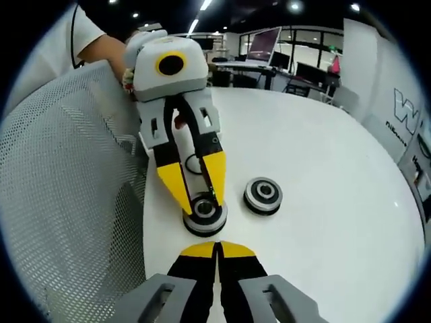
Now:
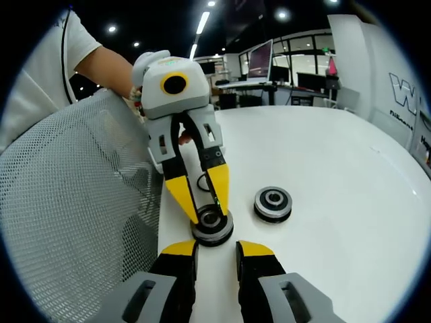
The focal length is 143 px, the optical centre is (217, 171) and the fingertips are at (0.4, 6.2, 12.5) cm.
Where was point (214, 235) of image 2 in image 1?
[208, 226]
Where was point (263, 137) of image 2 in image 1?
[258, 123]
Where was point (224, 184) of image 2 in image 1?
[220, 174]
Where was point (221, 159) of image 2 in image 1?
[218, 146]
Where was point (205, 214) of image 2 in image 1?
[198, 203]
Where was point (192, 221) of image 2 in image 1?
[185, 210]
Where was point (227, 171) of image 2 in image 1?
[224, 160]
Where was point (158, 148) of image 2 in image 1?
[150, 132]
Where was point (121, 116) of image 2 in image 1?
[110, 88]
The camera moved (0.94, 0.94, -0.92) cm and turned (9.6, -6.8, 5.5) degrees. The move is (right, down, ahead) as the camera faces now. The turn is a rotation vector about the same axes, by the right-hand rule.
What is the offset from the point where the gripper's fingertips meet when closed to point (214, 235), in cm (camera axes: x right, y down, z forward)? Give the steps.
In image 1: (208, 226)
Lens distortion: too large to triangulate
Depth ~ 11.8 cm
Right of the camera ~ -0.2 cm
Down from the camera ~ 5.7 cm
Offset = (right, down, depth) - fingertips = (-0.2, 5.7, 11.8) - (0.4, 6.2, 12.5) = (-0.6, -0.5, -0.7) cm
Is that point where the fingertips would close? yes
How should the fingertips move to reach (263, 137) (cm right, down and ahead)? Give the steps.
In image 1: (258, 123)
Lens distortion: small
With the camera's turn undone = (258, 123) rotated by (-9.6, 6.8, -5.5) degrees = (271, 143)
Disparity in x = 271 - 263 = 8 px, too small to triangulate
Depth ~ 30.6 cm
Right of the camera ~ 10.5 cm
Down from the camera ~ -7.7 cm
Offset = (right, down, depth) - fingertips = (10.5, -7.7, 30.6) - (0.4, 6.2, 12.5) = (10.1, -13.9, 18.1) cm
Is that point where the fingertips would close? no
